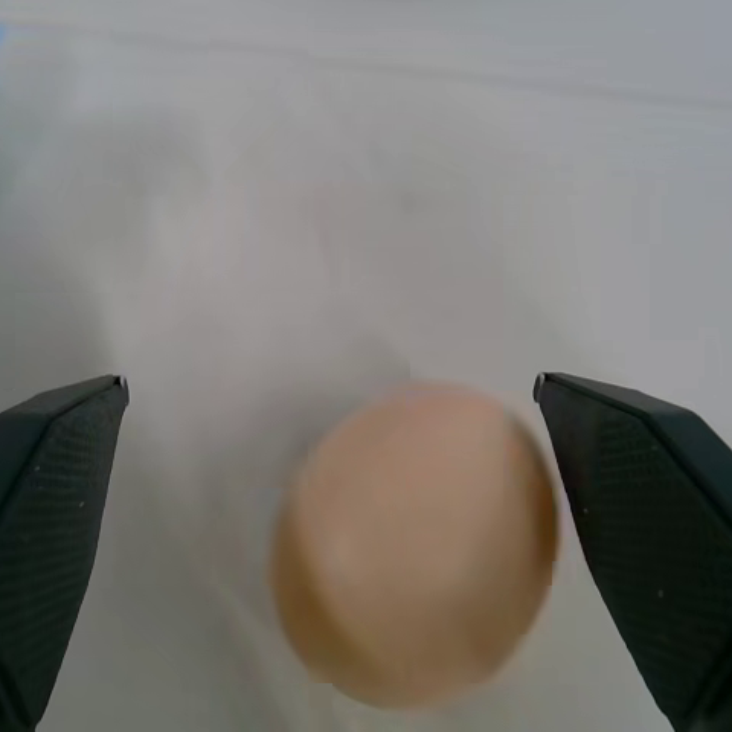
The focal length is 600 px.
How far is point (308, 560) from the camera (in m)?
0.080
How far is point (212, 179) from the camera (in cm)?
17.6
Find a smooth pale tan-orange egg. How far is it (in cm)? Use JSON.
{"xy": [418, 532], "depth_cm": 8.0}
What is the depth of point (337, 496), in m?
0.083
